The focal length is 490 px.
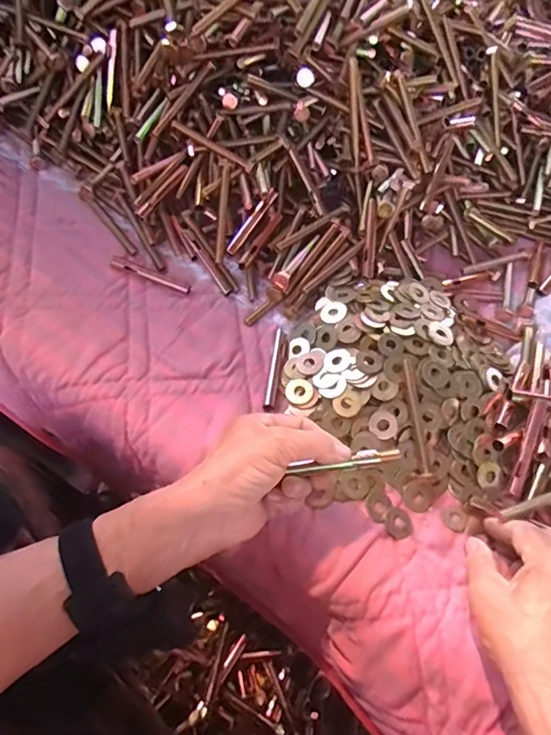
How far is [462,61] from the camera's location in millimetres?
574

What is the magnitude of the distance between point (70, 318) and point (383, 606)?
364 millimetres

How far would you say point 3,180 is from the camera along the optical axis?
1.768ft

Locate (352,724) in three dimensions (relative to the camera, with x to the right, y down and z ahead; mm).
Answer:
(85, 397, 543)

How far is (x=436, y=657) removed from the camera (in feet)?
1.154

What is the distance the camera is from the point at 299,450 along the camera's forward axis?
1.051 feet

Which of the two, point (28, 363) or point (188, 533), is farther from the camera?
point (28, 363)

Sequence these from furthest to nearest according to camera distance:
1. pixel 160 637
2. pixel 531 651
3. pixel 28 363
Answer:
pixel 28 363 > pixel 160 637 > pixel 531 651

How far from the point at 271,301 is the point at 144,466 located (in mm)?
201

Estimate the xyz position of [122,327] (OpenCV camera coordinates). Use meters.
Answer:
(-0.144, -0.038, 0.461)

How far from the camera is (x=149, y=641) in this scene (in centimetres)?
32.6

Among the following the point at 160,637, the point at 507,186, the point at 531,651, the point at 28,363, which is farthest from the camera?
the point at 507,186

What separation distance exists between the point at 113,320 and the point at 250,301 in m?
0.136

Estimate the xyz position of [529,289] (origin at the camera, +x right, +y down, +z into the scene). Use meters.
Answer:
(0.292, -0.089, 0.565)

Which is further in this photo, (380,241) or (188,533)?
(380,241)

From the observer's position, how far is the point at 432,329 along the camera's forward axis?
453 mm

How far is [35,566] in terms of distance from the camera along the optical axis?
282 millimetres

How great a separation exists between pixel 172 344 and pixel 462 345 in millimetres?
278

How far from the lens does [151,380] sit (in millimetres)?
437

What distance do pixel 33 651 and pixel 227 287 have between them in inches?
13.65

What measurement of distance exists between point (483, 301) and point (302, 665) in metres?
0.458

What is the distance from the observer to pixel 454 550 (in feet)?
1.275

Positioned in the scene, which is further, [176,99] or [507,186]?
[507,186]
